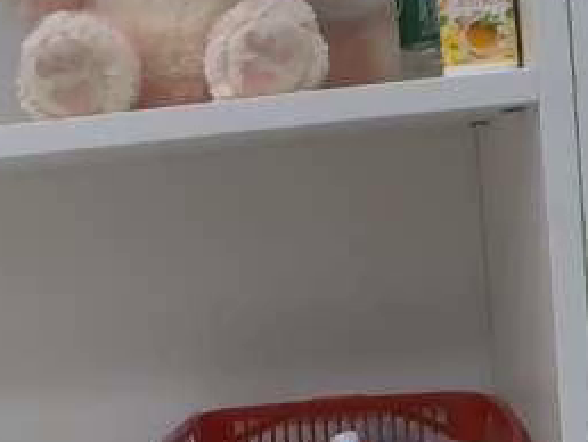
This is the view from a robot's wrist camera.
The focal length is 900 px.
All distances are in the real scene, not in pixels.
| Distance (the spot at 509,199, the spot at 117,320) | 338 mm |
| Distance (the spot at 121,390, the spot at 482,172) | 347 mm |
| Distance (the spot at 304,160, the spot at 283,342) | 151 mm |
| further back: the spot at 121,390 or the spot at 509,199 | the spot at 121,390 |
